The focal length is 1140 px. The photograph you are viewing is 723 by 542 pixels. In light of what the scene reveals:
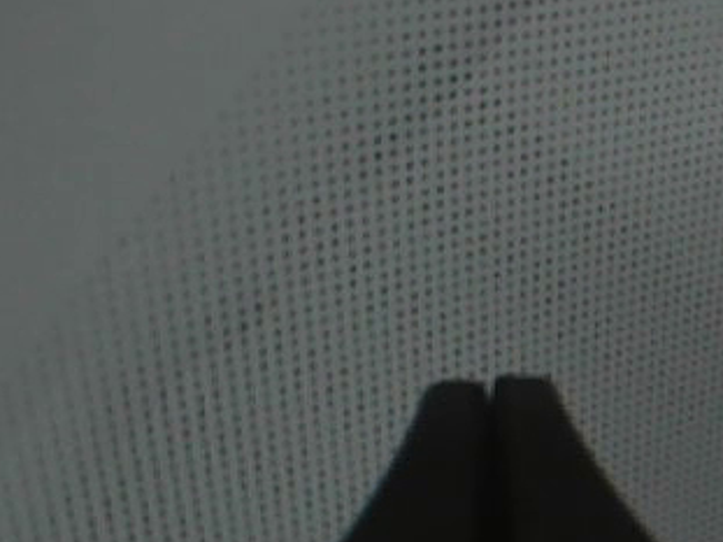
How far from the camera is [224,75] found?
0.17 m

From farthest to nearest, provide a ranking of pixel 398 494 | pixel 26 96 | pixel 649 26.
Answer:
pixel 649 26 → pixel 26 96 → pixel 398 494

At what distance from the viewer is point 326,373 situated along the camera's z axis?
0.19 metres

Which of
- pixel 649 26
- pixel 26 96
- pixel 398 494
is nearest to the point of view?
pixel 398 494

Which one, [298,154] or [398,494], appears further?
[298,154]

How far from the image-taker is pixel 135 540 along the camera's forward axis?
0.19m

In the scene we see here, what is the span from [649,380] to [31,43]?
12.4 centimetres

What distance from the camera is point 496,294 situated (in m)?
0.20

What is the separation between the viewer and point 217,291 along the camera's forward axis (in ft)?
0.58

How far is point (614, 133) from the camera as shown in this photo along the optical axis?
0.19m

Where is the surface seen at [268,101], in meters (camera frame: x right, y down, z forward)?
(-0.014, -0.025, 0.172)

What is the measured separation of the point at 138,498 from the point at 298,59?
71mm

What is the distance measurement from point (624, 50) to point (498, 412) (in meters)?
0.10

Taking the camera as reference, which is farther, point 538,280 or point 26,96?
point 538,280

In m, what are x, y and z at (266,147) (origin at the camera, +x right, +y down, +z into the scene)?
(-0.014, -0.019, 0.174)

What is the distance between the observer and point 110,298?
6.81 inches

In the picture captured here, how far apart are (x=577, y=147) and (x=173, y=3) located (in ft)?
0.23

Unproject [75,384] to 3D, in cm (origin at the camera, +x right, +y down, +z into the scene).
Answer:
(-4.1, 1.6, 17.5)

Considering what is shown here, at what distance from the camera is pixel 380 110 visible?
0.18m

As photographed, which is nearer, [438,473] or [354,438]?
[438,473]

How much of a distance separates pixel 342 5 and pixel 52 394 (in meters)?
0.07

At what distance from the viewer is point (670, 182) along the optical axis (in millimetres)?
201

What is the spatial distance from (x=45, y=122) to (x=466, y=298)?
0.07m
